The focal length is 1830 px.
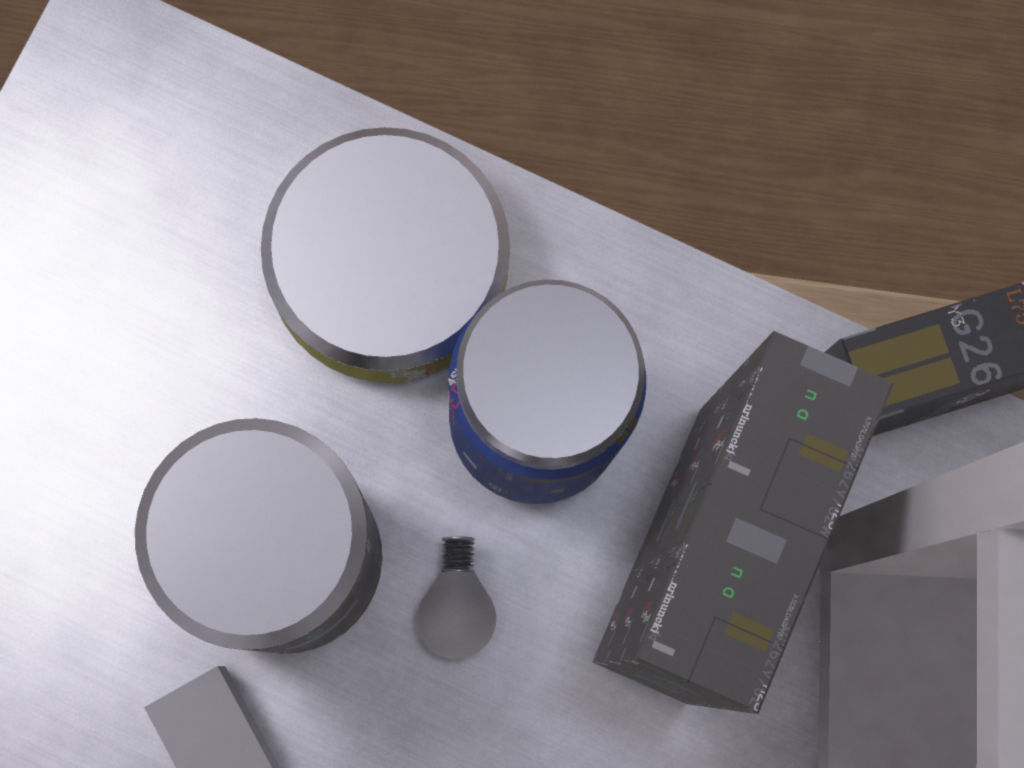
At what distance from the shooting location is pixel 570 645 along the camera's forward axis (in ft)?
2.092

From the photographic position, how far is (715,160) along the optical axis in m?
1.424

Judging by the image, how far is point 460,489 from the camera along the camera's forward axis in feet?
2.116

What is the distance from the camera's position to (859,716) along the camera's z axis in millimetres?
619

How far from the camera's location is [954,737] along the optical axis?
619 mm

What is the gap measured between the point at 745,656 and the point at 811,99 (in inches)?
39.66

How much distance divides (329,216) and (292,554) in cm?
14.8

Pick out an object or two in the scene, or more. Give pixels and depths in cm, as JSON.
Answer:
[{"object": "box", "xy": [744, 527], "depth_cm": 49.2}]

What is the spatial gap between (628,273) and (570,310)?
0.383ft

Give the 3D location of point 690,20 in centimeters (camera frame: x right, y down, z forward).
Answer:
(14.0, -28.6, 144.1)

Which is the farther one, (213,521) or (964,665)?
(964,665)

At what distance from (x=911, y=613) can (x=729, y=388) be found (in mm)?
121

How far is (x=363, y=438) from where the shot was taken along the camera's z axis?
25.46 inches

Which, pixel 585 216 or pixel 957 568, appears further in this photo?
pixel 585 216

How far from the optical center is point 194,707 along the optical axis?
608 mm

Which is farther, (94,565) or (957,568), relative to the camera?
(94,565)

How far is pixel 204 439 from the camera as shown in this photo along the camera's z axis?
1.716ft

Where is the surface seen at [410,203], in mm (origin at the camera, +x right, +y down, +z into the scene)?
(-35, -61, 624)
